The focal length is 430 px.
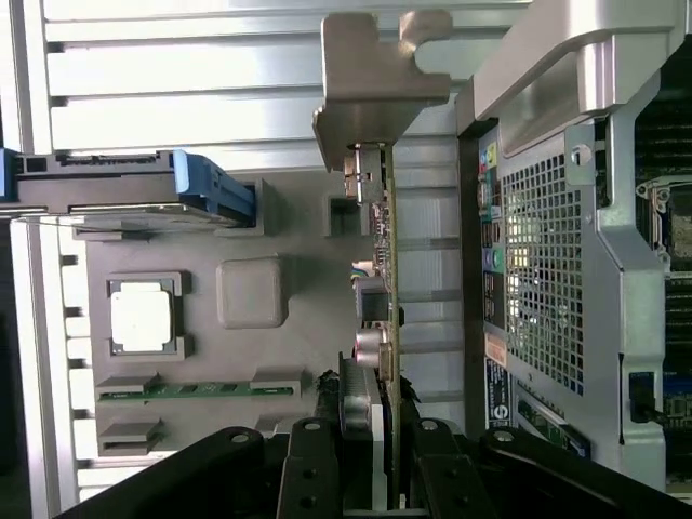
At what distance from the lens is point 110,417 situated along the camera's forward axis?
31.9cm

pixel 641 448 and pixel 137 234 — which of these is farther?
pixel 137 234

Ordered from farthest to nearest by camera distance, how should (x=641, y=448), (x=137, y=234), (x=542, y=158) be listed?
(x=137, y=234)
(x=542, y=158)
(x=641, y=448)

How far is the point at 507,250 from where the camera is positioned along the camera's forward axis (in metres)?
0.265

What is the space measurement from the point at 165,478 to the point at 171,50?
0.326m

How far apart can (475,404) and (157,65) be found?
349 mm

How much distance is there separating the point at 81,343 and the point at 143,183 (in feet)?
0.720

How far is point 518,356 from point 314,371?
14.7 centimetres

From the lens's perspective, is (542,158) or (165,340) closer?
(542,158)

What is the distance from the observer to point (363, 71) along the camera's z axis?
0.087m

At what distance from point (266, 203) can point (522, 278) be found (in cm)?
17.1

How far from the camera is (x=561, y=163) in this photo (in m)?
0.199

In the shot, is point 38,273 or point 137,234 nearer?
point 137,234

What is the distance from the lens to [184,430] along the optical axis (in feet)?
1.051

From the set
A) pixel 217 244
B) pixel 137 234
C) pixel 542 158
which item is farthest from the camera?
pixel 217 244

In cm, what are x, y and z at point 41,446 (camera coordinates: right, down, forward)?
(-23.6, 14.1, 32.7)

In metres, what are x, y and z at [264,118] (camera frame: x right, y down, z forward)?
(-0.061, -0.110, 0.321)

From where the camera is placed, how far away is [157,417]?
319 millimetres

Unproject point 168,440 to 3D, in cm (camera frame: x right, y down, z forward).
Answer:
(-13.4, 13.4, 32.0)

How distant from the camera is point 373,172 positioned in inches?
4.58

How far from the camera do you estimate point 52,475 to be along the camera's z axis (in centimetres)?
32.9

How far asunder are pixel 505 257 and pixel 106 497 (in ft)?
0.804

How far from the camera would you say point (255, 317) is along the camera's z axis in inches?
7.08
